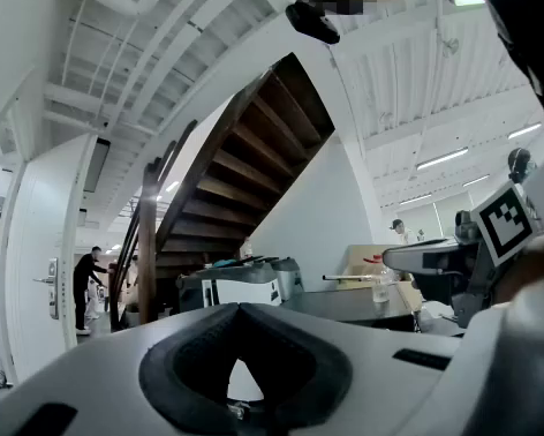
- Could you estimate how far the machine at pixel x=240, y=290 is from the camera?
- Estimated at 93.7 cm.
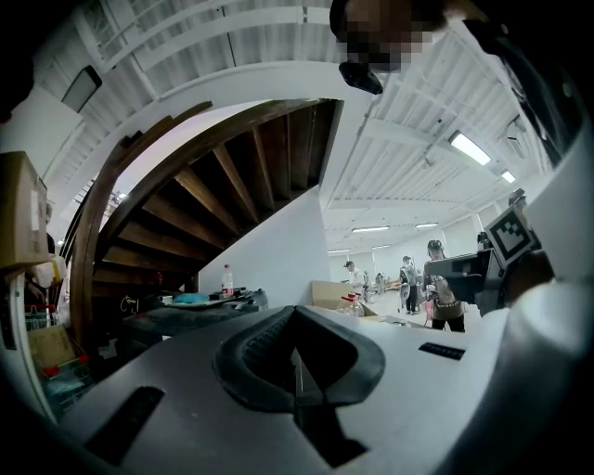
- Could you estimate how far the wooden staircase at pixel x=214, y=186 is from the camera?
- Estimated at 98.4 cm.
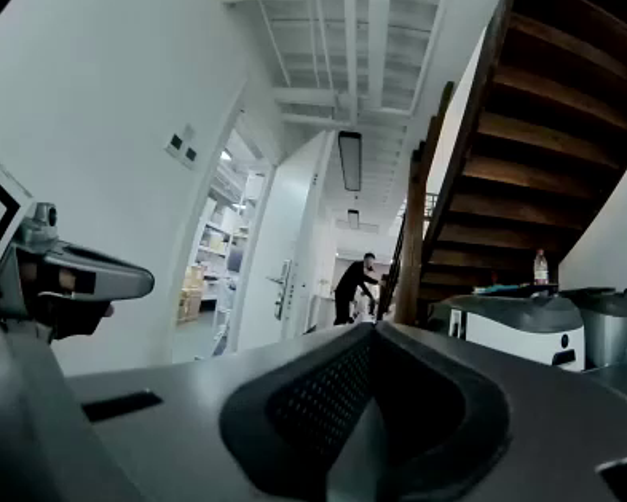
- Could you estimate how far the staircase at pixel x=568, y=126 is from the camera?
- Estimated at 77.3 cm.
